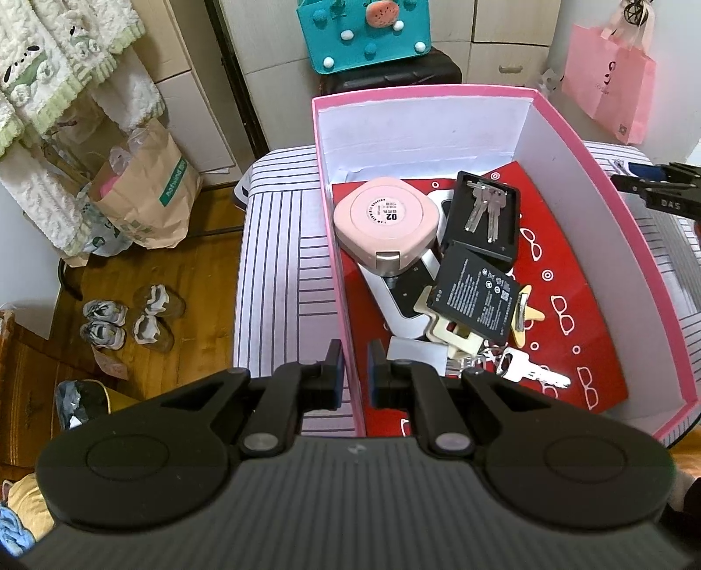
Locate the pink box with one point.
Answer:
(341, 280)

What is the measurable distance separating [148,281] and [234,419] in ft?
4.076

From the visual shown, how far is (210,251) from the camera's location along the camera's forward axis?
109.7 cm

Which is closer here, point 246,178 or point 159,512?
point 159,512

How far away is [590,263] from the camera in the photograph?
0.214 metres

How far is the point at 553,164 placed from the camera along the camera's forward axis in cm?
23.8

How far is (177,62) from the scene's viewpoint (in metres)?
0.744

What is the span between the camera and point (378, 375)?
0.104m

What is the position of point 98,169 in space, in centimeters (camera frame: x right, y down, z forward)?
(-99.1, -39.0, 92.5)

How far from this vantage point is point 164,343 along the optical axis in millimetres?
915

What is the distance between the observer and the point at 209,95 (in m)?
0.899

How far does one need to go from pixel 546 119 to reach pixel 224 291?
1.013m

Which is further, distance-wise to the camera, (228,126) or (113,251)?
(228,126)

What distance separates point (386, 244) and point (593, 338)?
178mm

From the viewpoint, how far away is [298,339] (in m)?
0.250

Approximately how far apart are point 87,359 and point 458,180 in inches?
45.23

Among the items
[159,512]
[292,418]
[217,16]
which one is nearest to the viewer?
[159,512]

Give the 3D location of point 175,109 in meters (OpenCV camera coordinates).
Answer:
(-0.613, -0.546, 0.889)
